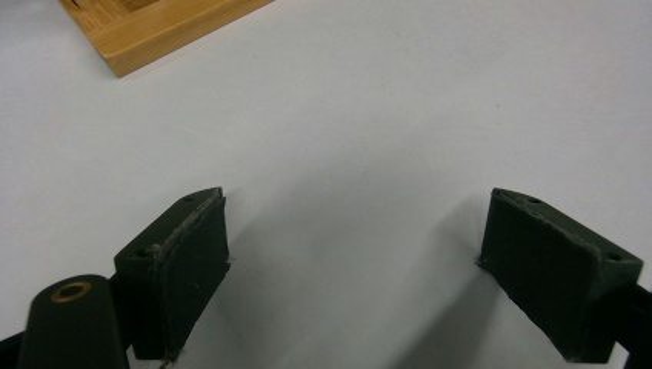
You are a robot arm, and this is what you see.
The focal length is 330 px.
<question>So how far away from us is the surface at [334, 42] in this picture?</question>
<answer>15 cm</answer>
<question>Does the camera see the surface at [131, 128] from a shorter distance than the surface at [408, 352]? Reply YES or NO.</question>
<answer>NO</answer>
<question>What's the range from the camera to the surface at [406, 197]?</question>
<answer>12 cm</answer>
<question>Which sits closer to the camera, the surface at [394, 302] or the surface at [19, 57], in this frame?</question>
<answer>The surface at [394, 302]</answer>
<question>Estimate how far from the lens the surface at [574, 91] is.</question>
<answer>14 cm</answer>
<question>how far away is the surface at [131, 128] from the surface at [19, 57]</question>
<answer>7 cm</answer>
